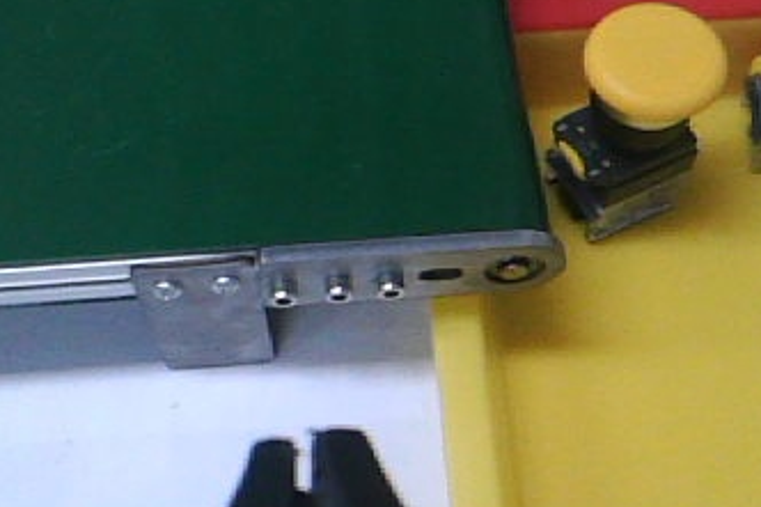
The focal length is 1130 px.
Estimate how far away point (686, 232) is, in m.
0.364
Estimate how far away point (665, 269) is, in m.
0.358
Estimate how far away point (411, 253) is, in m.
0.290
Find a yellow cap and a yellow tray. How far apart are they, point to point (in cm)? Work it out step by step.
Yellow cap: at (649, 58), depth ≈ 30.6 cm
Yellow tray: at (748, 448), depth ≈ 33.0 cm
Offset in the image plane ≈ 11.6 cm
Depth offset = 33.0 − 30.6 = 2.4 cm
Distance = √(offset in the image plane² + depth offset²) = √(11.6² + 2.4²) = 11.8 cm
